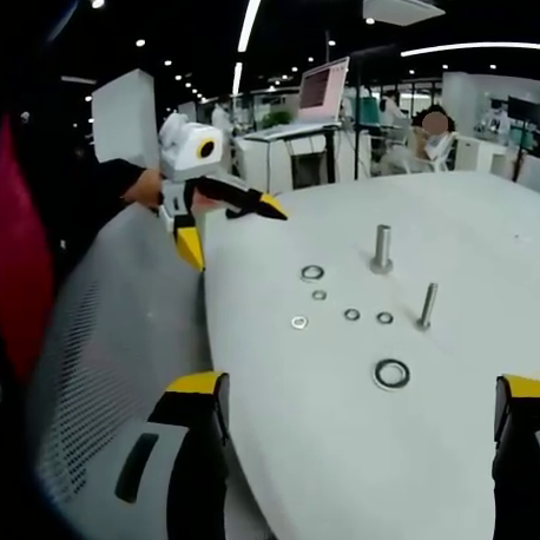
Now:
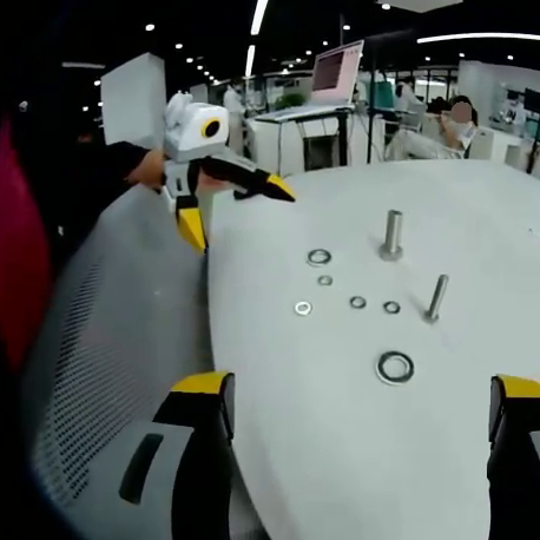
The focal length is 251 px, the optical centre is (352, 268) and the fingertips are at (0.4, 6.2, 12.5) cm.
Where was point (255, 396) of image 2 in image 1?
[252, 410]
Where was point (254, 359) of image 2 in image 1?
[251, 374]
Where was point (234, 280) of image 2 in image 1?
[230, 297]
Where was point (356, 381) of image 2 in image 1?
[352, 390]
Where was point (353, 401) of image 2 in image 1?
[351, 408]
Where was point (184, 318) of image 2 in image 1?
[183, 338]
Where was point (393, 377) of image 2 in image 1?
[390, 383]
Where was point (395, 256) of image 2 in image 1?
[386, 269]
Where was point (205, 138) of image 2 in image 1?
[200, 158]
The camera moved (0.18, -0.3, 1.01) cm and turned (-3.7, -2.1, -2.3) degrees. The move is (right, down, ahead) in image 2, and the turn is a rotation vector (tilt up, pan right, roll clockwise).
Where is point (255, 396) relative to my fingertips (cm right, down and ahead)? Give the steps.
Match in image 1: (252, 410)
Lens distortion: too large to triangulate
Estimated depth ~ 18.7 cm
Right of the camera ~ -8.5 cm
Down from the camera ~ 11.3 cm
From the fingertips = (right, down, depth) - fingertips = (-8.5, 11.3, 18.7) - (0.4, 6.2, 12.5) = (-8.9, 5.1, 6.2) cm
Between the fingers? no
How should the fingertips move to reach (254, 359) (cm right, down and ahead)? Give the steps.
Match in image 1: (251, 374)
Lens distortion: too large to triangulate
Estimated depth ~ 21.7 cm
Right of the camera ~ -9.5 cm
Down from the camera ~ 8.8 cm
From the fingertips = (right, down, depth) - fingertips = (-9.5, 8.8, 21.7) - (0.4, 6.2, 12.5) = (-9.9, 2.6, 9.2) cm
Between the fingers? no
